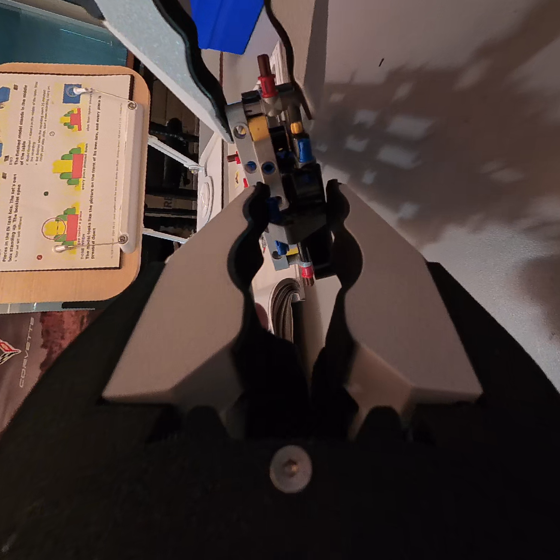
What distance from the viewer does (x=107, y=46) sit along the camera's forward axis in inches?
151.36

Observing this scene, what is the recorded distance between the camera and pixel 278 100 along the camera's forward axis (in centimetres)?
13.4

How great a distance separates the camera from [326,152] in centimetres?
26.4

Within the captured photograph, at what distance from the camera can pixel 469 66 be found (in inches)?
5.81

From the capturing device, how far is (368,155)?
8.55 inches

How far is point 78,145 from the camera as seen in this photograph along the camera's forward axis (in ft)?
1.552

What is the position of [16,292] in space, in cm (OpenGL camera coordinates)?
(-33.4, -0.8, -46.7)

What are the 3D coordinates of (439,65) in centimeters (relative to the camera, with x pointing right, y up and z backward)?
(8.5, 11.5, -16.3)

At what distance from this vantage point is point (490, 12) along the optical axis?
5.37 inches

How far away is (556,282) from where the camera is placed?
0.125 m

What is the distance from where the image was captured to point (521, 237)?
134 mm

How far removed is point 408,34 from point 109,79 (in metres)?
0.465

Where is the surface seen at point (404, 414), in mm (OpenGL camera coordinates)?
(23, -24, -67)

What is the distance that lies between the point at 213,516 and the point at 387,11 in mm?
261
